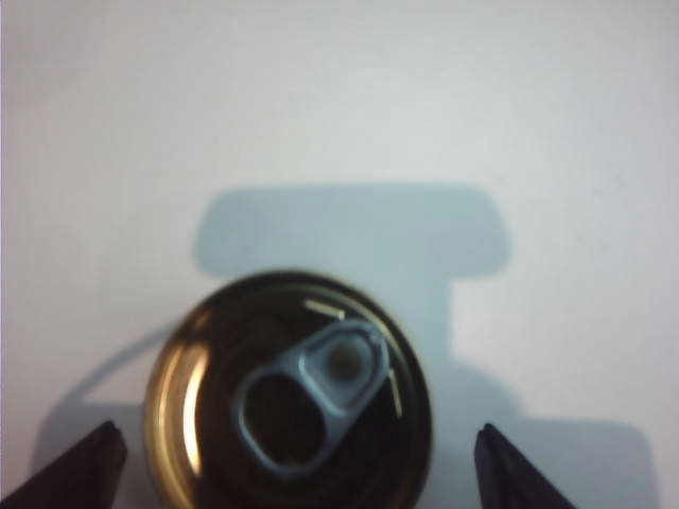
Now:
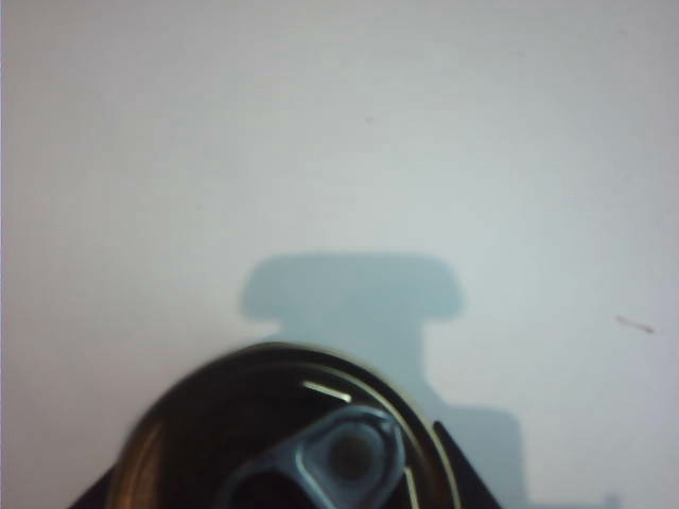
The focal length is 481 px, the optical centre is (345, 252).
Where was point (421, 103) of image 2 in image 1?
out of view
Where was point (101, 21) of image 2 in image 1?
out of view
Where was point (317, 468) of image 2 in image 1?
moved
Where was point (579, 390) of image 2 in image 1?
out of view
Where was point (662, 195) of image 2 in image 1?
out of view
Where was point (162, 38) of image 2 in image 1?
out of view
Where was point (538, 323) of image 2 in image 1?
out of view
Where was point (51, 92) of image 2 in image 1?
out of view
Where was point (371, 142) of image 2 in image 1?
out of view
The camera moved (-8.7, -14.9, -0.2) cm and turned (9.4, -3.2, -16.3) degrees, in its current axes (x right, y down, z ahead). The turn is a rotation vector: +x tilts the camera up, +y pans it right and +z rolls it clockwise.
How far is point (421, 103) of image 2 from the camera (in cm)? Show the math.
Same point in image 1: out of view, so can't triangulate
Estimated depth ≈ 22.0 cm
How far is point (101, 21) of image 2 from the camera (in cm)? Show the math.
Same point in image 1: out of view, so can't triangulate
Estimated depth ≈ 25.3 cm
